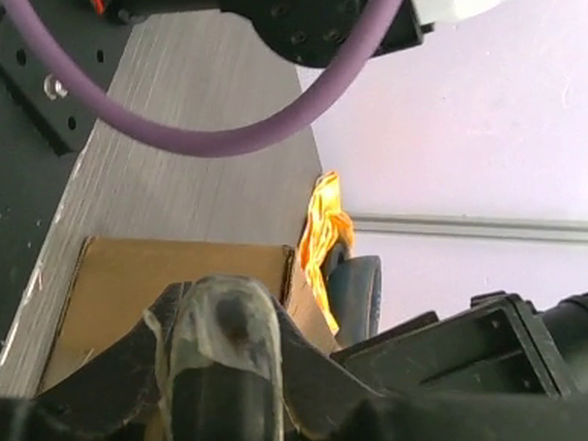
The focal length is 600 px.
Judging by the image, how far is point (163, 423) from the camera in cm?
7.0

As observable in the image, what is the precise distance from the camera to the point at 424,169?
0.915 m

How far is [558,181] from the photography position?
90.0cm

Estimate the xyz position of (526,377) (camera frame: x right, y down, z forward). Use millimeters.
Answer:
(106, 73, 284)

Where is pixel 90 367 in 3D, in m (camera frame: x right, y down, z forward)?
(-0.032, 0.023, 0.089)

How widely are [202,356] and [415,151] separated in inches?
33.03

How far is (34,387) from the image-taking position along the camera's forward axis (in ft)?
0.823

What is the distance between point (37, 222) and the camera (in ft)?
0.817

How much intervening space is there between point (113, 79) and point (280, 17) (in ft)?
0.354

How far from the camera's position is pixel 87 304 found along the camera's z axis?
0.885 ft

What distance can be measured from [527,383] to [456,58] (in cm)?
51.9

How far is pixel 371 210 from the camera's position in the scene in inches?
40.70

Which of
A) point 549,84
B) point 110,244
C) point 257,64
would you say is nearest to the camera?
point 110,244

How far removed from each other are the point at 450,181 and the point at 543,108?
19.1 cm

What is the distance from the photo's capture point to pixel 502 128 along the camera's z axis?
815mm

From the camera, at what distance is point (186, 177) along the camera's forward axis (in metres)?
0.401

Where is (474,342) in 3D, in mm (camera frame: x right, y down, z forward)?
(85, 58, 290)

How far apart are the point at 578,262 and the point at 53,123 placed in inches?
36.36

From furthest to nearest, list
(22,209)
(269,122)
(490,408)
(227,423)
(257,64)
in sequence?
(257,64) > (22,209) > (269,122) > (227,423) > (490,408)

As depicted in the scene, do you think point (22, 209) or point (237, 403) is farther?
point (22, 209)

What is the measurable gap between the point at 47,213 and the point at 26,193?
1.7 cm

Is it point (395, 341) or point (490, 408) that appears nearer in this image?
point (490, 408)

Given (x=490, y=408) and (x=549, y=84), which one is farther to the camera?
(x=549, y=84)
